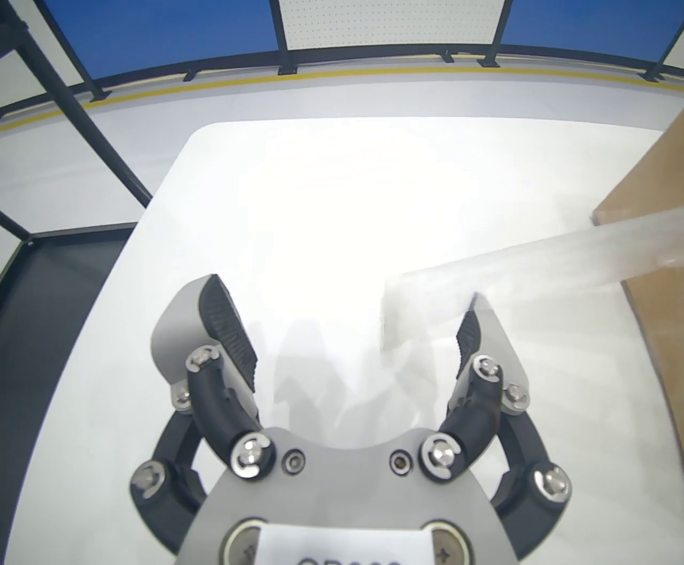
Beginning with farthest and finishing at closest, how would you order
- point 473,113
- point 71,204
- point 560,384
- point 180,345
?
1. point 473,113
2. point 71,204
3. point 560,384
4. point 180,345

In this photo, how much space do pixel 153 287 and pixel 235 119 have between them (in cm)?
170.6

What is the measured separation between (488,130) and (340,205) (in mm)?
204

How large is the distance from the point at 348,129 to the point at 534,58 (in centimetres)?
257.9

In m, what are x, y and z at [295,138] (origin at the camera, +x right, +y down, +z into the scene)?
(-0.061, -0.166, 0.292)

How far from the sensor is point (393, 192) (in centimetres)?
24.3

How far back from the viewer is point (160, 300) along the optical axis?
0.642 feet

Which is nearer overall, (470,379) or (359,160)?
(470,379)

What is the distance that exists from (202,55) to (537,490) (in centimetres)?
255.3

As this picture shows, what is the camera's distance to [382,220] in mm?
227

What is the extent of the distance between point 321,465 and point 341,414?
103 millimetres

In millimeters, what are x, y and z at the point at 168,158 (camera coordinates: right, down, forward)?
(-976, -667, 1326)

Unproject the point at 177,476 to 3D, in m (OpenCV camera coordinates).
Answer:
(-0.048, 0.055, 0.068)

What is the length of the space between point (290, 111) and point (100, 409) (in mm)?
1778

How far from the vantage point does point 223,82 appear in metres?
1.737

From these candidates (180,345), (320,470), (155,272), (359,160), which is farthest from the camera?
(359,160)

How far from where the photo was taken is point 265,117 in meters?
1.487

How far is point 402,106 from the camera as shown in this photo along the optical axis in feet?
4.910

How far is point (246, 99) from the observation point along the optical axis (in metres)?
1.612

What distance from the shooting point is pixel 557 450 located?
0.136 metres

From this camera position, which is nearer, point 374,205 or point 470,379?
point 470,379

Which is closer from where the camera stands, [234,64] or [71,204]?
[71,204]

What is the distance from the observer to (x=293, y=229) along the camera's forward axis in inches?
8.91
